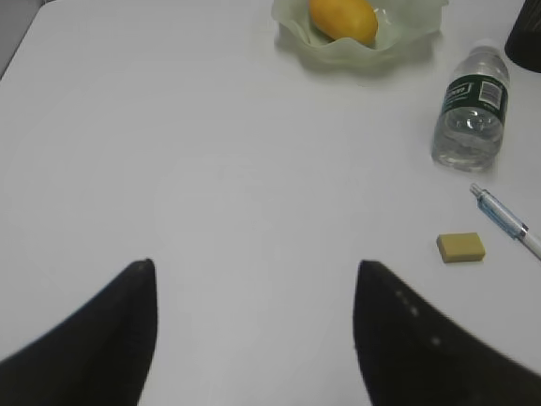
lateral correction for the small yellow block eraser: right
fingers to the blue-and-white pen forward along the approach axis: 0.26m
fingertip plane to the small yellow block eraser: 0.24m
the blue-and-white pen sideways distance from gripper: 0.22m right
